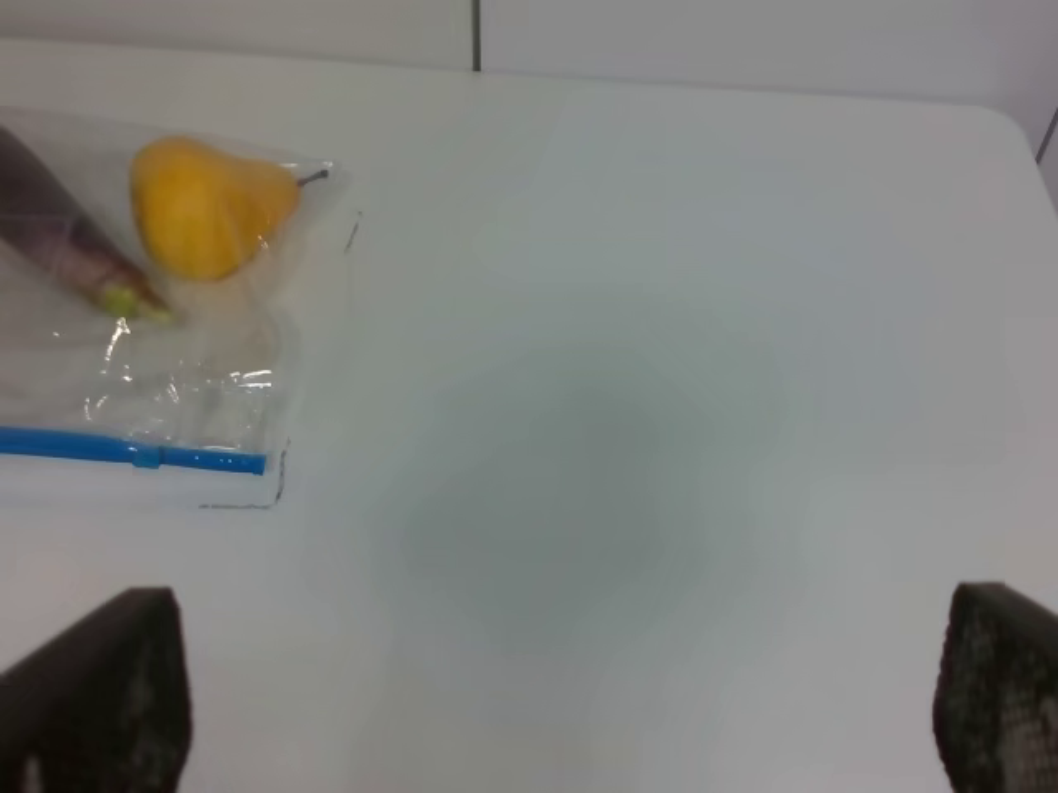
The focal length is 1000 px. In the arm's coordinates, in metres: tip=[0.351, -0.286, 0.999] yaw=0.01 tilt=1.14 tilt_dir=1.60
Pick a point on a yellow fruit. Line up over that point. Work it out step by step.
Yellow fruit: pixel (210, 205)
Going straight down, the gripper lands: below the image
Gap right in the image ~ -0.158 m
Gap up in the image ~ 0.352 m
Image right, in the arm's axes = (cos(yaw), sin(yaw)) = (cos(0.01), sin(0.01)) = (1.000, 0.010)
Image up, in the arm's axes = (-sin(yaw), cos(yaw)) = (-0.010, 1.000)
Move = gap right * image right + gap up * image up = -0.158 * (1.000, 0.010) + 0.352 * (-0.010, 1.000) = (-0.162, 0.350) m
Goal = tip + move = (0.351, -0.286) + (-0.162, 0.350) = (0.189, 0.064) m
Distance to move = sqrt((-0.162)**2 + 0.350**2) = 0.386 m
Lined up already (within 0.02 m)? 0.386 >= 0.02, so no
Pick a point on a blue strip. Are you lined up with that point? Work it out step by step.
Blue strip: pixel (17, 441)
Going straight down, the gripper lands: below the image
Gap right in the image ~ -0.235 m
Gap up in the image ~ 0.239 m
Image right, in the arm's axes = (cos(yaw), sin(yaw)) = (cos(0.01), sin(0.01)) = (1.000, 0.010)
Image up, in the arm's axes = (-sin(yaw), cos(yaw)) = (-0.010, 1.000)
Move = gap right * image right + gap up * image up = -0.235 * (1.000, 0.010) + 0.239 * (-0.010, 1.000) = (-0.237, 0.237) m
Goal = tip + move = (0.351, -0.286) + (-0.237, 0.237) = (0.114, -0.049) m
Distance to move = sqrt((-0.237)**2 + 0.237**2) = 0.335 m
Lined up (within 0.02 m)? 0.335 >= 0.02, so no
